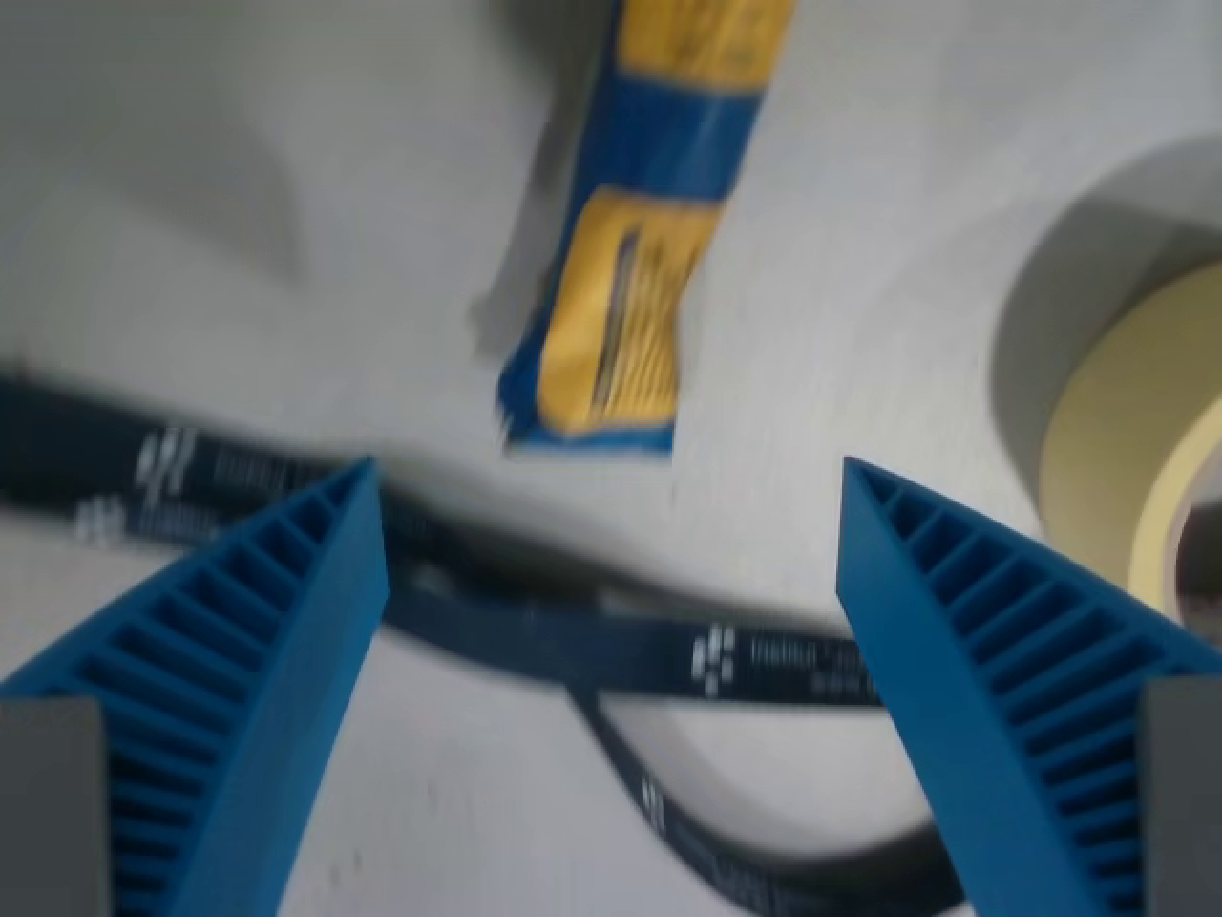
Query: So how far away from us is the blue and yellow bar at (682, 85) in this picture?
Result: Around 209 millimetres.
